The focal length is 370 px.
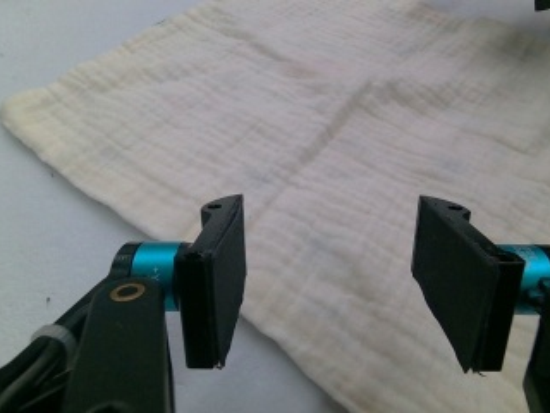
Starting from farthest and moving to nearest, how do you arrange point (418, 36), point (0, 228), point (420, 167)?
point (418, 36) → point (420, 167) → point (0, 228)

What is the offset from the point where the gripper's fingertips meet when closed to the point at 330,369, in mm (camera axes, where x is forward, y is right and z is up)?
(15, 4, -49)

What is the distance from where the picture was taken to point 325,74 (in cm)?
23.6

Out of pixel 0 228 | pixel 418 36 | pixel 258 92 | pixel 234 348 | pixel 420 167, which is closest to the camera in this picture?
pixel 234 348

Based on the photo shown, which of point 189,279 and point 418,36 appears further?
point 418,36

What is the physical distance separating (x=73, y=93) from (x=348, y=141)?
0.161m

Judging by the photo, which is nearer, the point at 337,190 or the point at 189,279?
the point at 189,279

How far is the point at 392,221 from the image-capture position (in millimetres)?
166

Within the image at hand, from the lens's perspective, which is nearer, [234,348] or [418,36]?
[234,348]

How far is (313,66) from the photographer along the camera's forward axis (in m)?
0.243

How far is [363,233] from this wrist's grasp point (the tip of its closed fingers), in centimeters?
5.5

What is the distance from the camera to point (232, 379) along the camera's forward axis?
12.6 centimetres

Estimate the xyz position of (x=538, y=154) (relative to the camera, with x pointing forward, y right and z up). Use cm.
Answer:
(19.5, 14.4, 2.9)

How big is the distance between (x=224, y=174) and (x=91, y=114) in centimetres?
8.8

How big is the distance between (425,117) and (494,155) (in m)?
0.043

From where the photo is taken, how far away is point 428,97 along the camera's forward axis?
0.734 ft

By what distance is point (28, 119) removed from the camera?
8.17 inches

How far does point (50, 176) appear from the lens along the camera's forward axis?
182mm

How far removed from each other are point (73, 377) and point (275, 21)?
0.280 meters

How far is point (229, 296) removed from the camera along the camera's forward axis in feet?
0.276

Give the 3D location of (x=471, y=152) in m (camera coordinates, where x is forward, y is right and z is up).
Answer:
(0.195, 0.106, 0.029)

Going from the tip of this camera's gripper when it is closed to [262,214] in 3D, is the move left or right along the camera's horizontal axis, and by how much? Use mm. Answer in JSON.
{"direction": "left", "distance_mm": 21}

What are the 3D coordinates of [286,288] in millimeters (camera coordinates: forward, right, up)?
(146, 5, -32)

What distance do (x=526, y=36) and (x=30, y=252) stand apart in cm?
34.6

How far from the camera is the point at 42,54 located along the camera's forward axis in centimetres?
24.7

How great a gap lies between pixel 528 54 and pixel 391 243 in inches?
8.15

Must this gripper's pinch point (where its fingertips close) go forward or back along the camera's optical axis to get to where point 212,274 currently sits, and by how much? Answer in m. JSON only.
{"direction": "back", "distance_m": 0.039}
